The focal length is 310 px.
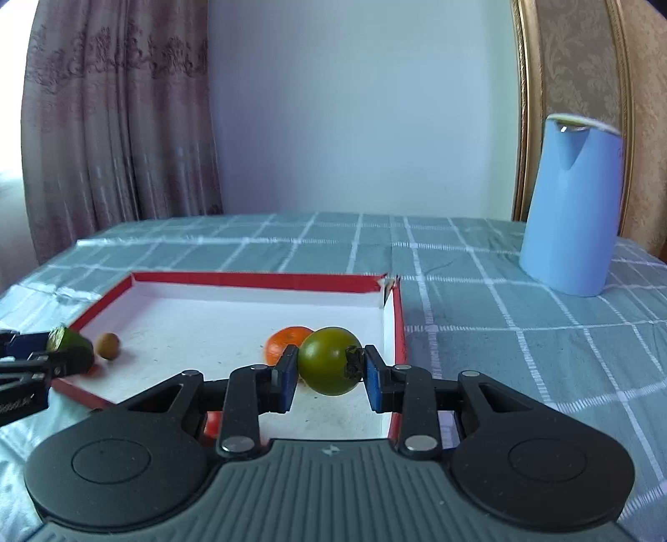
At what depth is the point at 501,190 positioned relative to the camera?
35.43 inches

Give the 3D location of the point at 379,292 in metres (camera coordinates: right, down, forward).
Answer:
(0.049, 0.014, 0.312)

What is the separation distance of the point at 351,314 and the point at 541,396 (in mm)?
196

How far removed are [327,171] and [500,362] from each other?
1.032 m

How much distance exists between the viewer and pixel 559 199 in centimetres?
31.5

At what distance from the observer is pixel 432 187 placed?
1.008 metres

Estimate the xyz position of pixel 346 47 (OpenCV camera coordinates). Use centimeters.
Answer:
(5.5, -81.8, 88.6)

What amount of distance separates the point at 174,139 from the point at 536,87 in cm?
133.2

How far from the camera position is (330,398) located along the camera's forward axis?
0.217 meters

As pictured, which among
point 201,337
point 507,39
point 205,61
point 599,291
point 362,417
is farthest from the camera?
point 205,61

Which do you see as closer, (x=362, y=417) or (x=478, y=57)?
(x=362, y=417)

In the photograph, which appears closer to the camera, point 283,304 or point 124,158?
point 283,304

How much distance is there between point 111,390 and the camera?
0.689ft

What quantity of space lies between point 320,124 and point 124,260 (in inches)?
34.01

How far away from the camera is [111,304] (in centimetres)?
30.5

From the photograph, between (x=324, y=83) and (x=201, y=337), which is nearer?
(x=201, y=337)

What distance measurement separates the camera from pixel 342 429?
19.1 cm

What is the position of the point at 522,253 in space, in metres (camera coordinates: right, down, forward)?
(0.287, -0.037, 0.403)

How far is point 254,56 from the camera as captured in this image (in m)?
1.006

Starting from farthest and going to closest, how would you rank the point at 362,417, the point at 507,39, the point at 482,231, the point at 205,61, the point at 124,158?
the point at 205,61, the point at 124,158, the point at 507,39, the point at 482,231, the point at 362,417

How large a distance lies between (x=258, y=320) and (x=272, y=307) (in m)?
0.026

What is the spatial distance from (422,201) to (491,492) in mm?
1090

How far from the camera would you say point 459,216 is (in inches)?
39.69
